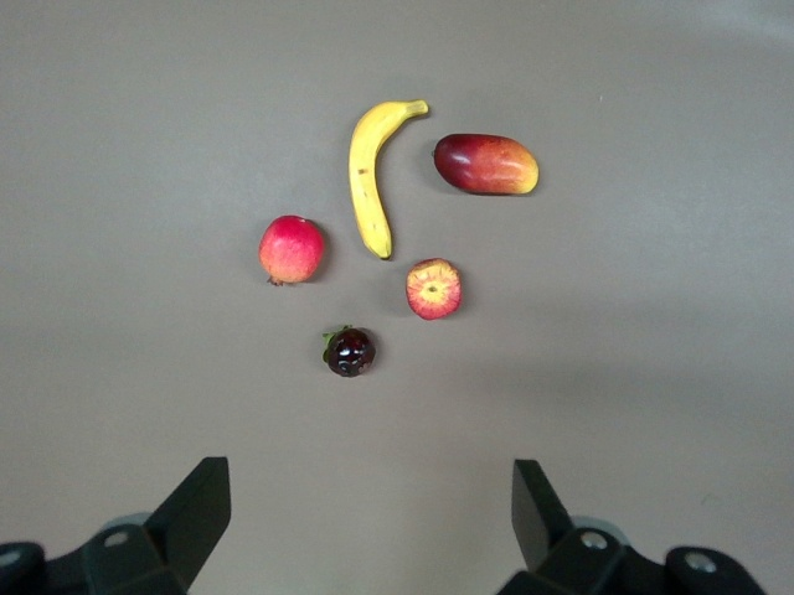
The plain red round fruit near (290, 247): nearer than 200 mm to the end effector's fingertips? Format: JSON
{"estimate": false}
